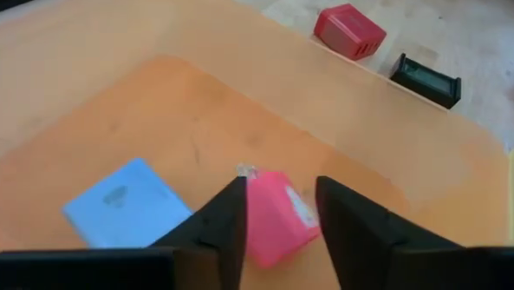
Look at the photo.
> Suppose the pink adapter at (273,216) is rotated so it points at the light blue adapter at (127,207). Does it then point right or left in the camera's view?
Left.
> In a mirror-image copy of this picture, where would the pink adapter at (273,216) be relative to the black timer: left or right?
Right.
> Sweeping across the image from its left edge, which of the black timer or the light blue adapter at (127,207) would the gripper draw level with first?
The light blue adapter.
> If the red adapter at (348,29) slid a bit leftward in the camera's view, would the room between it and the gripper become smaller or larger?
Smaller.
